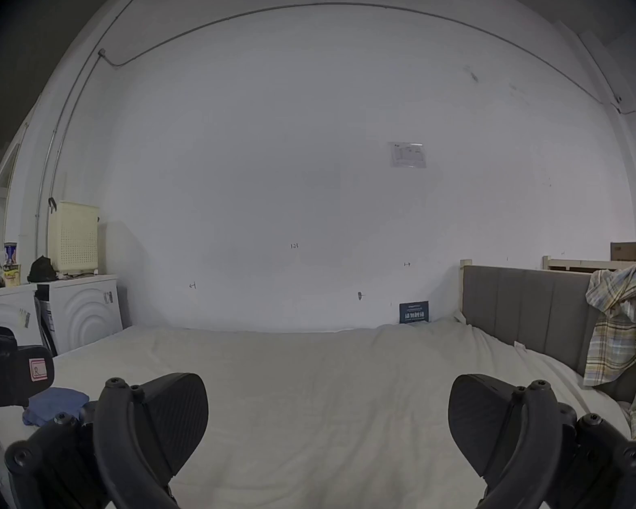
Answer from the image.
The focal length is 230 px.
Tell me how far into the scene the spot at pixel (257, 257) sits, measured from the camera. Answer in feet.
I'd say 4ft.
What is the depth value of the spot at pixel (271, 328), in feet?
Close to 4ft.
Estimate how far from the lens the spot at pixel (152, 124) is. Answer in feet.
Roughly 4ft from the viewpoint.
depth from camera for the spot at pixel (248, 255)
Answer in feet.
The spot at pixel (248, 255) sits about 4ft away.
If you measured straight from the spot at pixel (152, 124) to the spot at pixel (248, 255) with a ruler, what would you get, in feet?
4ft or so.
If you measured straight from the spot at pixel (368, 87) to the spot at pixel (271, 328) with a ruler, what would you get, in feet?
Roughly 5ft in a straight line.
